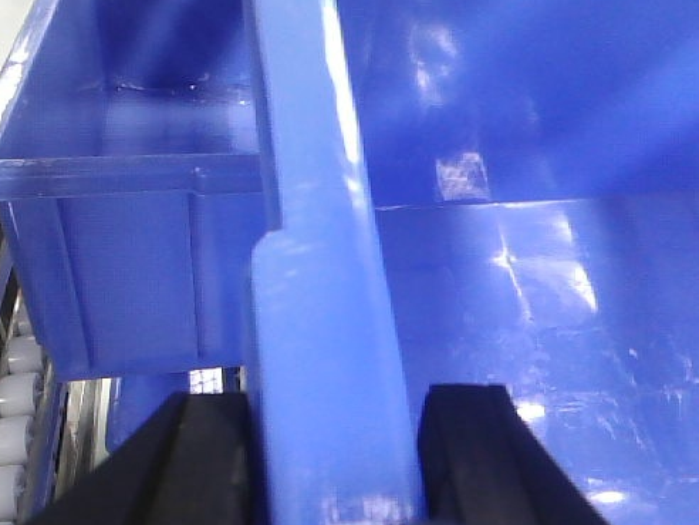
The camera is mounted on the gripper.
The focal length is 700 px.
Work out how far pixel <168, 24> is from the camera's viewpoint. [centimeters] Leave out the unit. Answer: 74.2
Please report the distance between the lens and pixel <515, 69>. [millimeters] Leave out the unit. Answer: 289
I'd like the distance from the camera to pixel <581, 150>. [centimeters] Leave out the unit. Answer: 33.5
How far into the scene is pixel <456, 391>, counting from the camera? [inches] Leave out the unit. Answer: 3.9
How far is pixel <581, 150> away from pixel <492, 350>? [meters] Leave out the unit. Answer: 0.107
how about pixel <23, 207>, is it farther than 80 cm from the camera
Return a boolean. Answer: false
